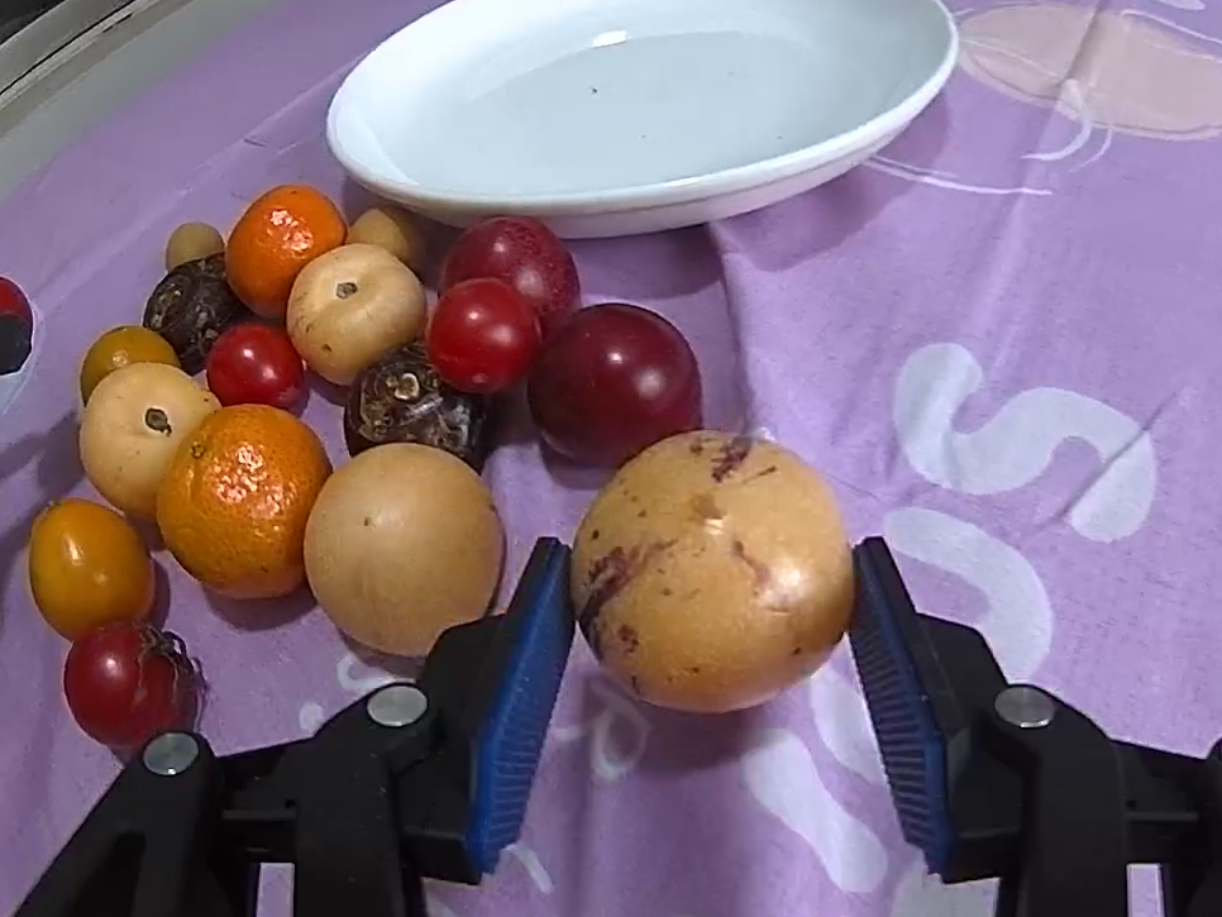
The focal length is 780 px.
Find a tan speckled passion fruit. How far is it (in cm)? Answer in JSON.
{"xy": [712, 569], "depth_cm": 10.4}
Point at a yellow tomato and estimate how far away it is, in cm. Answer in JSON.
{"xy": [86, 566], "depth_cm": 14.2}
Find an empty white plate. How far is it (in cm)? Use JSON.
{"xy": [644, 92], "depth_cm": 31.4}
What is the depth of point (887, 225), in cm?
24.7
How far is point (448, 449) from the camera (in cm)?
18.1
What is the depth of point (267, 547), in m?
0.150
